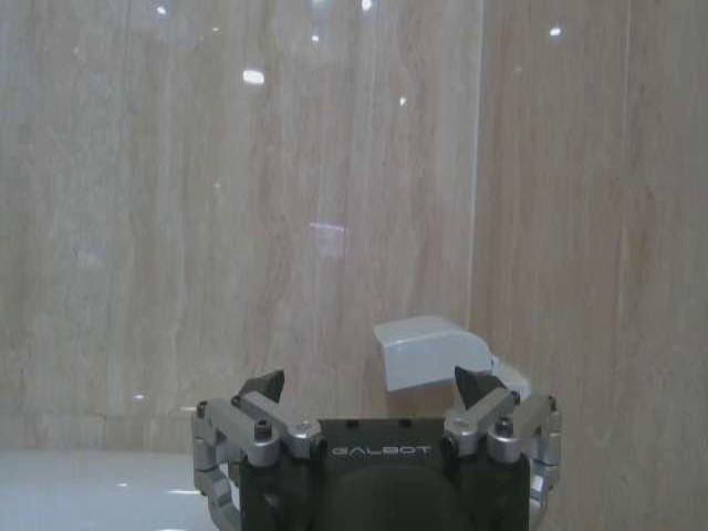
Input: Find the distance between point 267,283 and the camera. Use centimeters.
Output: 40.2 centimeters.
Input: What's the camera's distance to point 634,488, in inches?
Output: 9.2 inches.
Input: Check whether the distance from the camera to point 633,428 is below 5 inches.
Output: No.
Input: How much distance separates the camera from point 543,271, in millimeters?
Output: 339 millimeters.
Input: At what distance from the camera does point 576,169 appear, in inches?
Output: 11.8 inches.
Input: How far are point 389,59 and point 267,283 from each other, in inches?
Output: 10.1 inches.
